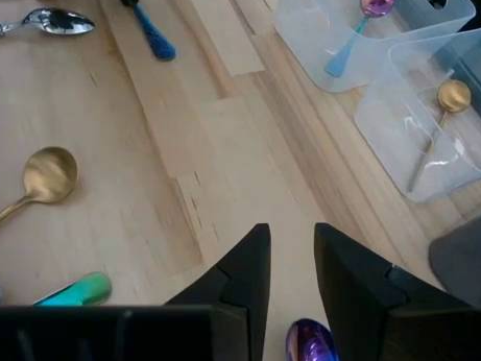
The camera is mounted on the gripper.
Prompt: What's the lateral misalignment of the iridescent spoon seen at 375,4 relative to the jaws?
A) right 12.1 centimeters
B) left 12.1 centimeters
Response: A

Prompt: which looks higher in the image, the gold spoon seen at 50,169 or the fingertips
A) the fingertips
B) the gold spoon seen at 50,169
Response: B

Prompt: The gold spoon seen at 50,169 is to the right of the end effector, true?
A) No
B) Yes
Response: A

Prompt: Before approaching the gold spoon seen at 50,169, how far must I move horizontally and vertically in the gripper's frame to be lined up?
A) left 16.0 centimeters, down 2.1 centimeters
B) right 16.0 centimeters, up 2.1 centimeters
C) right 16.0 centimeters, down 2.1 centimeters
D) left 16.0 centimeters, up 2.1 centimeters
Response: A

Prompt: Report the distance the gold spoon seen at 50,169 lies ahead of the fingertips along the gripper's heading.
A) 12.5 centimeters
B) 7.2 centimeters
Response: A

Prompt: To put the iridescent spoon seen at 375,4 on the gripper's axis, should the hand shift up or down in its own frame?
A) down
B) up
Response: B

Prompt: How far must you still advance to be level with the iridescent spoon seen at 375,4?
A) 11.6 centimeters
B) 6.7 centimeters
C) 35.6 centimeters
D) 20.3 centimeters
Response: C

